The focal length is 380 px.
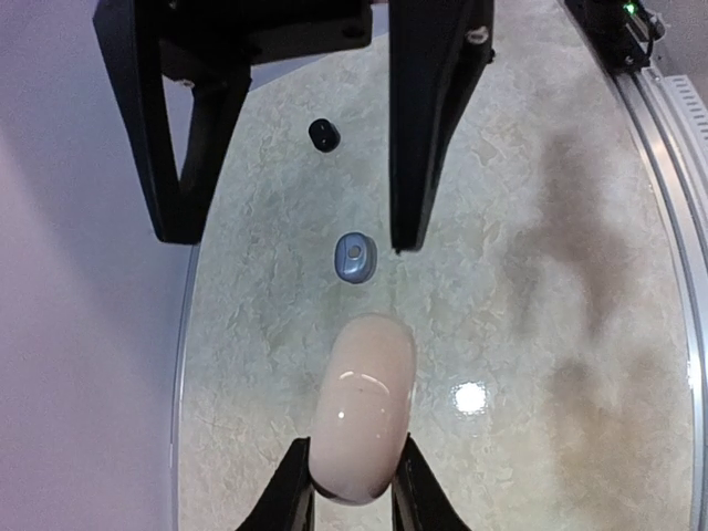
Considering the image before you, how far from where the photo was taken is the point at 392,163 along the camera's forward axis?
74 mm

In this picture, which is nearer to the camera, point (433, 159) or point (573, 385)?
point (433, 159)

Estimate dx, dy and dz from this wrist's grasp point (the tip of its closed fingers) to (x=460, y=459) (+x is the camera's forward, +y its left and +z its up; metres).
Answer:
(0.249, -0.113, -0.153)

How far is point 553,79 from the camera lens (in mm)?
426

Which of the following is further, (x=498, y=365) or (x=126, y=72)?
(x=498, y=365)

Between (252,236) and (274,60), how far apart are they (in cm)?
48.4

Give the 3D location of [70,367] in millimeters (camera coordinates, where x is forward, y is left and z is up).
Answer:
(432, 412, -157)

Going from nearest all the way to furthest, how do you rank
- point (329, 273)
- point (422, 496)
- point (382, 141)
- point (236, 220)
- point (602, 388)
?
point (422, 496) < point (602, 388) < point (329, 273) < point (382, 141) < point (236, 220)

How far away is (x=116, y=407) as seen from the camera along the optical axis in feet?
1.60

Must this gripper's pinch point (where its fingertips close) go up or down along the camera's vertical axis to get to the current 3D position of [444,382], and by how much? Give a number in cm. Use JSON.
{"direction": "down", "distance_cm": 7.7}

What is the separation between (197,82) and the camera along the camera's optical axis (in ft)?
0.38

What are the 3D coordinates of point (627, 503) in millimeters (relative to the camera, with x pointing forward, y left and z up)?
(242, -267, -234)

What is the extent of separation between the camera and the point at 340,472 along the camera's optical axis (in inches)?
2.79

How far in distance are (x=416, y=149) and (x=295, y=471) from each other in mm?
74

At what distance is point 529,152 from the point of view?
41.4cm

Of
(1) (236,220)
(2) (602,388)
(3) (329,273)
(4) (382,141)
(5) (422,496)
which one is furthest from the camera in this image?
(1) (236,220)

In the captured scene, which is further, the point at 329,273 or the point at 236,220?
the point at 236,220

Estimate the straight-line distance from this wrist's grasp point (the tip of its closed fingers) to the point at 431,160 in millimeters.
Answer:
77

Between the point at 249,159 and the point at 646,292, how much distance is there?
2.151 ft

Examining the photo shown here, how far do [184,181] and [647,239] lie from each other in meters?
0.42

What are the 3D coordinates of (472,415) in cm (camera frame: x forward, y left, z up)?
(35.3, -12.6, -16.0)

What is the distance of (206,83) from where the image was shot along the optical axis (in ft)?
0.38

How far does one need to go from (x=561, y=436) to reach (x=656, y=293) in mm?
174

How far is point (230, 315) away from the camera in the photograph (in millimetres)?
564

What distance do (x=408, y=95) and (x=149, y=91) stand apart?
0.228 feet

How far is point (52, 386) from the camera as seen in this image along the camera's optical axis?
1.311ft

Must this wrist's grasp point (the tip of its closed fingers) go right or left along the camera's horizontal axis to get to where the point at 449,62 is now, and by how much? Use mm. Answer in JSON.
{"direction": "right", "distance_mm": 19}
